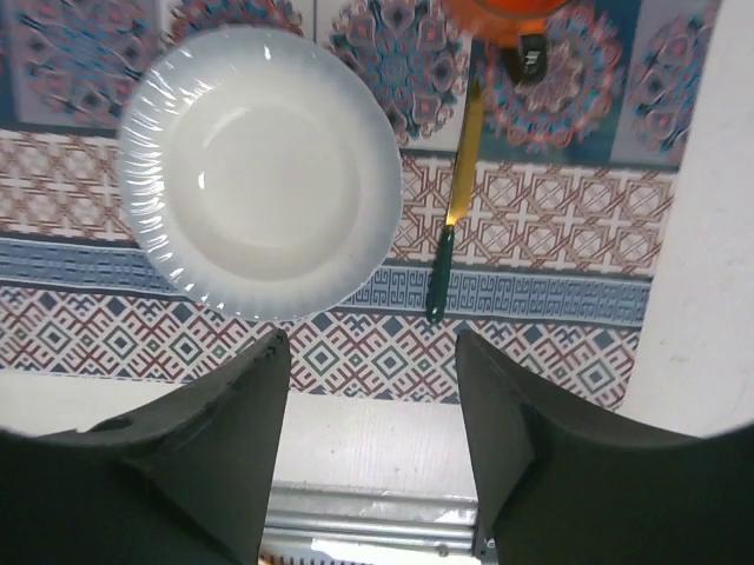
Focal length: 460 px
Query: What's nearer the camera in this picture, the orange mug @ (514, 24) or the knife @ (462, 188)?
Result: orange mug
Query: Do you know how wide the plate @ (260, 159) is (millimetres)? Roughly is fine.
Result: 205
